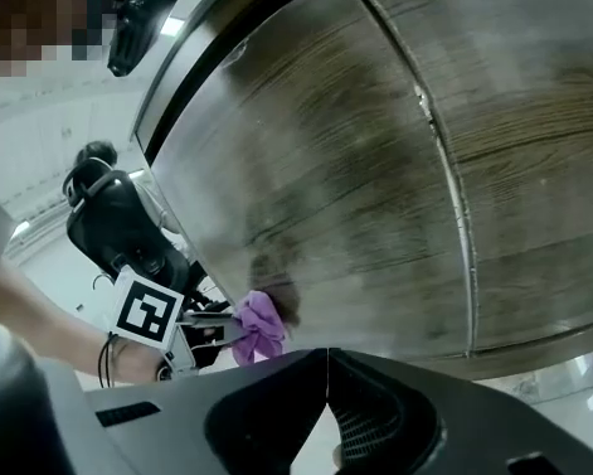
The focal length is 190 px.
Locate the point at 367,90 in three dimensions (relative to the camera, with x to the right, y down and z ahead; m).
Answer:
(0.050, -0.117, 0.126)

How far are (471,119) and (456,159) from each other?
1.33 inches

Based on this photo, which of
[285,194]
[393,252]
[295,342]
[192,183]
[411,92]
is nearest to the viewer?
[411,92]

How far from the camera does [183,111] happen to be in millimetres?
217

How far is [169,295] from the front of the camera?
0.193 m

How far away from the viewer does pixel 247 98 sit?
174 mm

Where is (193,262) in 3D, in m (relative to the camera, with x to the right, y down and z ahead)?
(-0.557, 0.125, 0.991)

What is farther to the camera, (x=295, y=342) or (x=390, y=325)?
(x=295, y=342)

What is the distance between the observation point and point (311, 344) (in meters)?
0.310

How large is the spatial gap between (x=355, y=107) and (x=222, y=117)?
14.4cm

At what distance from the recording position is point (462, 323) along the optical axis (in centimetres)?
16.0

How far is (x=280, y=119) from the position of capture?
16.9cm

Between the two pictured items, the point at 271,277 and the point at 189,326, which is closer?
the point at 189,326

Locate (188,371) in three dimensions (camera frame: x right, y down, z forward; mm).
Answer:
(-140, 158, 193)

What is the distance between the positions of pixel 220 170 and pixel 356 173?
0.161 metres

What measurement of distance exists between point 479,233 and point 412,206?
0.221ft

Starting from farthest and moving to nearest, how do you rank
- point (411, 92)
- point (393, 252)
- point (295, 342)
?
point (295, 342)
point (393, 252)
point (411, 92)

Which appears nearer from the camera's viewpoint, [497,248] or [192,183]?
[497,248]

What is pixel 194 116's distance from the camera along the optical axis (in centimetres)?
21.3

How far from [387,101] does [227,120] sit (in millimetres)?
161

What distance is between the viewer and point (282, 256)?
24.3 centimetres

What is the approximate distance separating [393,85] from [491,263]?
181 mm

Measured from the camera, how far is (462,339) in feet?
0.548
